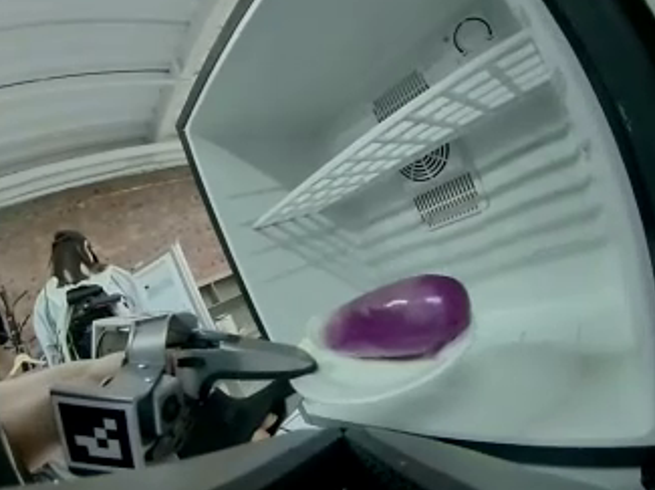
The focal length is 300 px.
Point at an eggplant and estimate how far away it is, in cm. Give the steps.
Location: (404, 319)
Opposite edges: (397, 281), (397, 357)
Size in the image = 357 − 281 = 76 px
Actual size ≈ 4.8 cm
Distance = focal length × actual size / size in the image = 300 × 4.8 / 76 = 18.9 cm
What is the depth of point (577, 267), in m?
0.30
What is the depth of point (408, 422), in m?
0.27
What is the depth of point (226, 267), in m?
3.00
